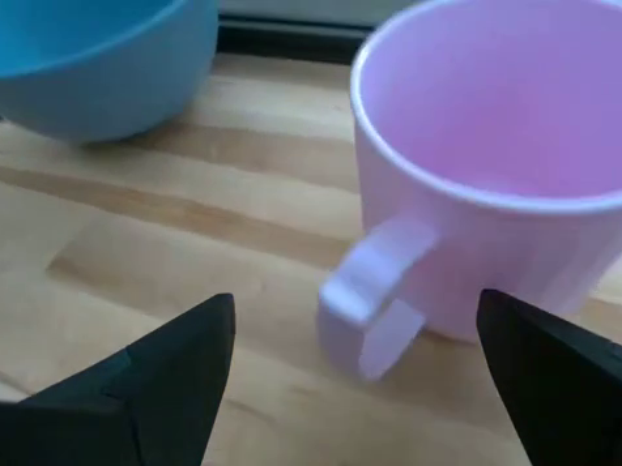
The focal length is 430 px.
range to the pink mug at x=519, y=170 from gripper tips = 0.106 m.
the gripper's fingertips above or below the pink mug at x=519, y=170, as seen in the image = Below.
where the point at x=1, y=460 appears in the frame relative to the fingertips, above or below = Below.
